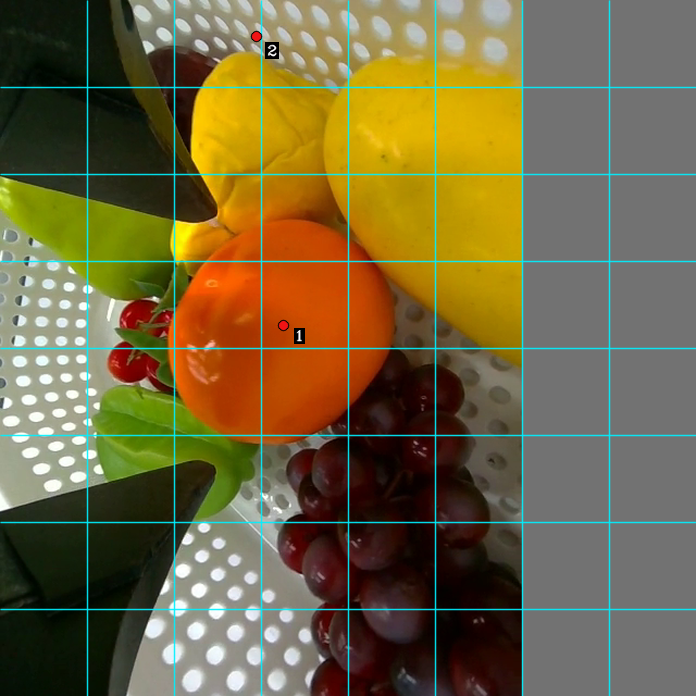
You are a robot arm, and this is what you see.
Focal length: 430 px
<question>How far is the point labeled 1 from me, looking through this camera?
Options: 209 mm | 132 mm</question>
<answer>132 mm</answer>
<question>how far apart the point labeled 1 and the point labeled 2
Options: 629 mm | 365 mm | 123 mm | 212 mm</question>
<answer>123 mm</answer>
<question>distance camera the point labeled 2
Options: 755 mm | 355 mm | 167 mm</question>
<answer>167 mm</answer>
